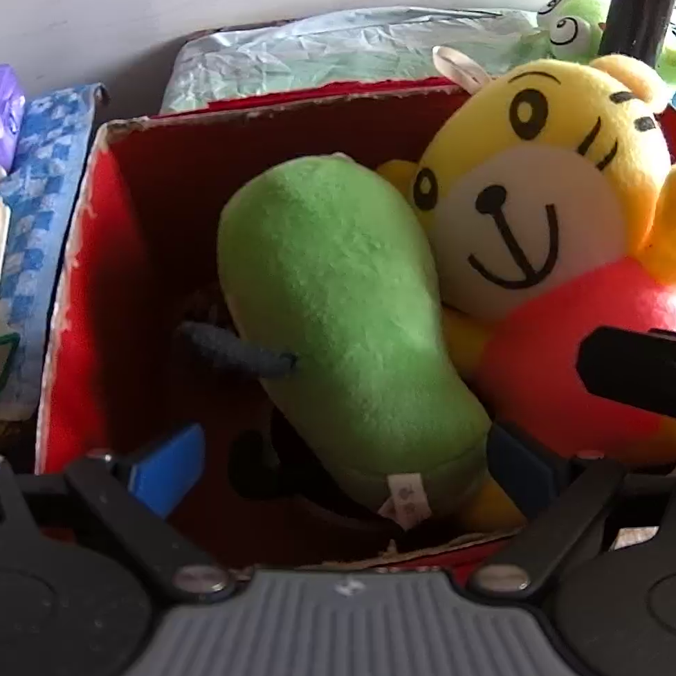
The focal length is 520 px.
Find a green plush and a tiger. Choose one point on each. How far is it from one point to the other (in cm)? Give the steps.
Green plush: at (339, 314), depth ~ 14.9 cm
Tiger: at (553, 203), depth ~ 16.0 cm
Gap in the image plane ~ 7.9 cm
Depth gap = 16.0 - 14.9 = 1.1 cm
Distance = sqrt(gap in the image plane**2 + depth gap**2) = sqrt(7.9**2 + 1.1**2) = 8.0 cm
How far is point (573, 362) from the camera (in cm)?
16.2
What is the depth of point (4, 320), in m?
0.27
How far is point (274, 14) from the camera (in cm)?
54.3
